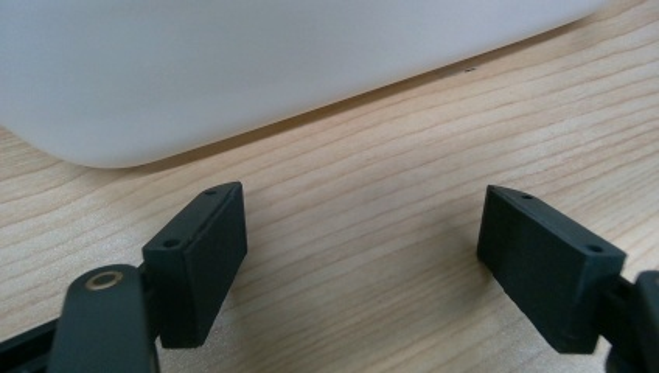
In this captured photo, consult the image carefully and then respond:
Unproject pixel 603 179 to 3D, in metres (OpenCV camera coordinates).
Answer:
(0.096, -0.003, 0.118)

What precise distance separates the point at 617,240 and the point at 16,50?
0.167m

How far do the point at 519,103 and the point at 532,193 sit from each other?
0.041m

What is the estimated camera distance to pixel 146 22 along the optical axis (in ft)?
0.238

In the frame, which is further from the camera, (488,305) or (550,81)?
(550,81)

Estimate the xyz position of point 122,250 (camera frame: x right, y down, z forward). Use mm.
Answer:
(-66, 20, 106)

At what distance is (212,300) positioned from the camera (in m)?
0.071

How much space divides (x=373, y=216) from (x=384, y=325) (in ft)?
0.110

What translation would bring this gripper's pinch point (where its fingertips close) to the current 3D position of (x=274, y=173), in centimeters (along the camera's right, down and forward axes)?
(-2.9, -1.2, 0.6)

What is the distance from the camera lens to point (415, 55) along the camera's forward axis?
118 mm

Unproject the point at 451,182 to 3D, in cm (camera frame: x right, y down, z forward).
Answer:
(4.2, -0.2, 11.8)

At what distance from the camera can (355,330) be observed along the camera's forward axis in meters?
0.095

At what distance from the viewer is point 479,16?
115 millimetres

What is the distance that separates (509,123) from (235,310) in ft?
0.388

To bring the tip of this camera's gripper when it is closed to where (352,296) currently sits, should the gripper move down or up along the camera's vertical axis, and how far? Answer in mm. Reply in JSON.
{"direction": "down", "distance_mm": 25}

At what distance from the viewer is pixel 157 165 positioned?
0.121m

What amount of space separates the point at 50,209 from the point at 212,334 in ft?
0.237

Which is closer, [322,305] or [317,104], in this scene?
[322,305]

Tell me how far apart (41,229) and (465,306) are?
136mm

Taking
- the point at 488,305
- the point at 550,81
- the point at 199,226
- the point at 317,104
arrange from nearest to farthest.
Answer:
the point at 199,226, the point at 488,305, the point at 317,104, the point at 550,81

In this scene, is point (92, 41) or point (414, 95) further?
point (414, 95)

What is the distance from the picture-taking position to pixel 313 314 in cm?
9.7

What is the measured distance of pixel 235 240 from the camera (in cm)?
8.7

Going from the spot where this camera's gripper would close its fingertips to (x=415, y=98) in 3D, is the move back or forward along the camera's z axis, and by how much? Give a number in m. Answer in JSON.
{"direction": "forward", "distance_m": 0.022}

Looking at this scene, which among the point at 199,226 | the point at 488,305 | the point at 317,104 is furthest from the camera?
the point at 317,104

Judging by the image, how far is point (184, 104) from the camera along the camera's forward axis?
9.6 centimetres

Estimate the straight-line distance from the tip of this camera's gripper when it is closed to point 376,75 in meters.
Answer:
0.048
